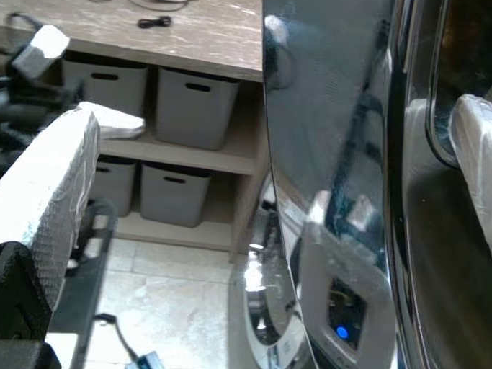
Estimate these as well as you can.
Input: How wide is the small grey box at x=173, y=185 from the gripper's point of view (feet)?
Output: ~0.8 ft
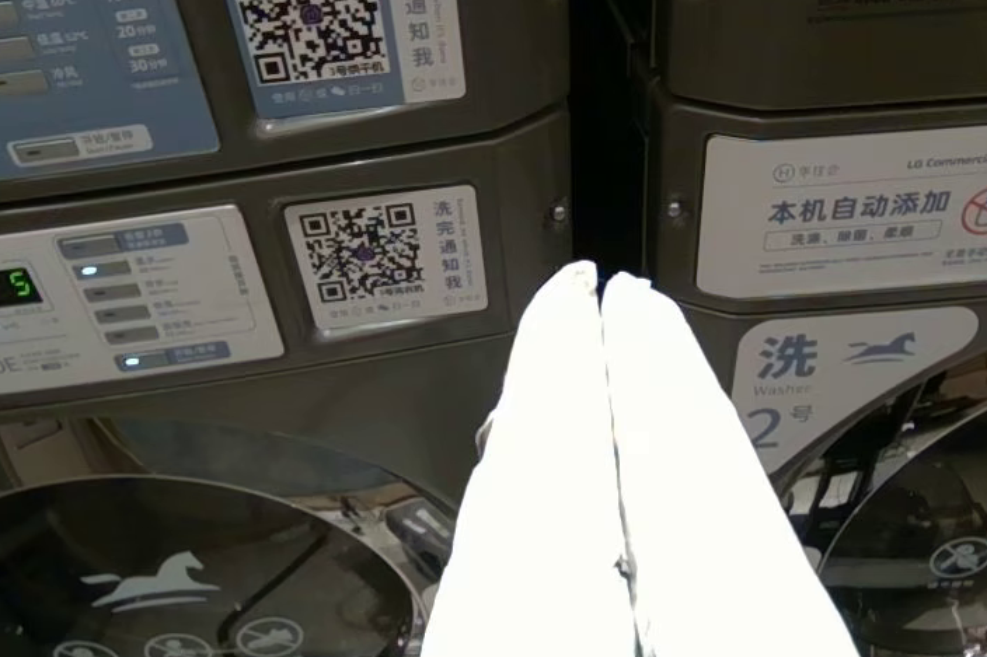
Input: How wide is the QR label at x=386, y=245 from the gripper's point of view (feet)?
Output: ~0.3 ft
